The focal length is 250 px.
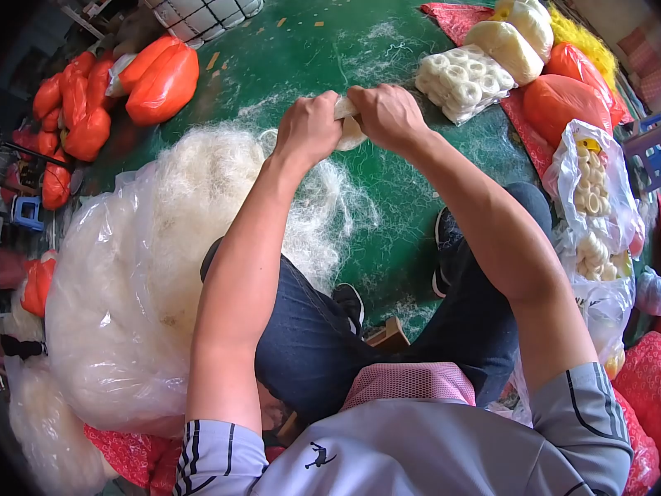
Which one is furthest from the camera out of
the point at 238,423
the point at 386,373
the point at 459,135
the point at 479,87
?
the point at 459,135

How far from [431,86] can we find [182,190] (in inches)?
36.10

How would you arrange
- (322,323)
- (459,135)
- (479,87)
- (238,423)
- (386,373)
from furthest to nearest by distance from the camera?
(459,135) → (479,87) → (322,323) → (386,373) → (238,423)

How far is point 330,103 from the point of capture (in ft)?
0.949

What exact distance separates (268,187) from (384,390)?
31.0 centimetres

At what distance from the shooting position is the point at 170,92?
2.790 ft

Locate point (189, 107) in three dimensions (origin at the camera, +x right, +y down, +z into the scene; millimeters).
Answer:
(-746, -730, 1024)

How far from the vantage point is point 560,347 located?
0.154 m

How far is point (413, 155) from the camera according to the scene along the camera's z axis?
0.929ft

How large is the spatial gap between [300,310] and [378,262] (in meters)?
0.490

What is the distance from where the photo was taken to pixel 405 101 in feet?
0.939

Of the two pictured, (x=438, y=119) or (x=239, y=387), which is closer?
(x=239, y=387)

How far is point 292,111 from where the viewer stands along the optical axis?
0.974 feet

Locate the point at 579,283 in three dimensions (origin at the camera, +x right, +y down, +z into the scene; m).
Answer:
(0.887, 0.128, 0.565)

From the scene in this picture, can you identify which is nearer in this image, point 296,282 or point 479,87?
point 296,282

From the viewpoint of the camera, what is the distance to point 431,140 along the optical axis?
0.271 m

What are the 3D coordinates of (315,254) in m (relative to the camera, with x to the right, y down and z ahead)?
(-0.045, 0.018, 0.738)

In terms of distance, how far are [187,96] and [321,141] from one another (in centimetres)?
114.0

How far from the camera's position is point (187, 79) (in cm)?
90.0

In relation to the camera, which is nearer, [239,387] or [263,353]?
[239,387]

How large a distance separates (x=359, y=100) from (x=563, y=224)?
0.953 m

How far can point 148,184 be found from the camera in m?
0.648

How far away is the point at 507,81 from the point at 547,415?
1.026m
